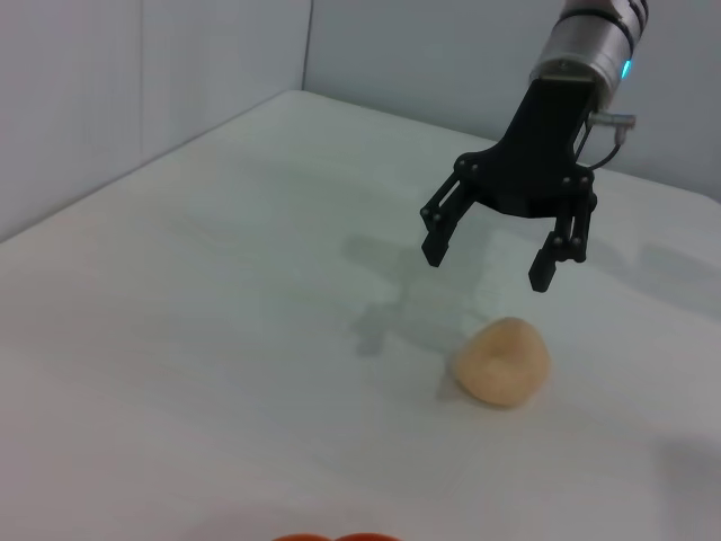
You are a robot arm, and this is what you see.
Would you say the pastry at 503,361 is behind the surface at 371,482, depth-wise, from the camera's view?
=> Yes
Could you figure out which of the surface at 418,365 and the surface at 234,233 is farther away?
=> The surface at 234,233 is farther.
between the surface at 294,239 and the surface at 568,245 which is further from camera
=> The surface at 294,239 lies farther out.
Of the surface at 661,216 and the surface at 77,247, which one is farther from the camera?
=> The surface at 661,216 is deeper.
How far off is the surface at 661,216 from the pastry at 503,361?
=> Roughly 17.7 inches in a straight line.
What's the length of the vector from the surface at 77,247 to the surface at 568,245?
=> About 14.8 inches, straight-line.
Find the real distance, not the image one, between the surface at 371,482 and the surface at 294,239.
=> It comes to 10.7 inches.
